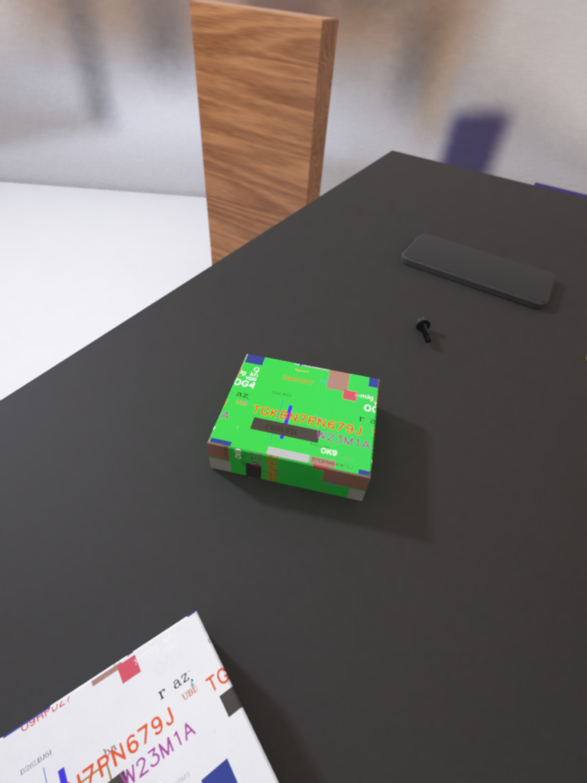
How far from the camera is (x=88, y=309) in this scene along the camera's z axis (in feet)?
5.406

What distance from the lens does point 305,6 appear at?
1.855 metres

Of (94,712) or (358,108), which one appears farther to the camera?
(358,108)

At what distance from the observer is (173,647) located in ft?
0.498

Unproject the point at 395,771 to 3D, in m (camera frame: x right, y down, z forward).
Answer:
(0.038, 0.143, 0.154)

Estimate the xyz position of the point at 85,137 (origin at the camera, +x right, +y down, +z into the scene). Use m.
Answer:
(-1.143, -1.400, 2.253)

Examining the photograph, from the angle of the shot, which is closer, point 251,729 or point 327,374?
point 251,729

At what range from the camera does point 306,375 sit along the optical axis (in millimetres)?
262

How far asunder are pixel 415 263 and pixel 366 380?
0.208 m

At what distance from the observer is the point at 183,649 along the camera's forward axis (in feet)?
0.497

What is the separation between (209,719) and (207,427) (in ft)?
0.498

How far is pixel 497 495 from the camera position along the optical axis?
0.785 ft

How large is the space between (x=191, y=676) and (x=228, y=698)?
15 mm

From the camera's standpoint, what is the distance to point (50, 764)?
12.8 centimetres

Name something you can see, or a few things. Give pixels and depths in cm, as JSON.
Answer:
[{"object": "bolt", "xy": [424, 328], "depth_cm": 33.4}]

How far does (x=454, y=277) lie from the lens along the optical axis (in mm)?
400

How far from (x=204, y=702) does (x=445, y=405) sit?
0.222 metres

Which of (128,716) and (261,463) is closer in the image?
(128,716)
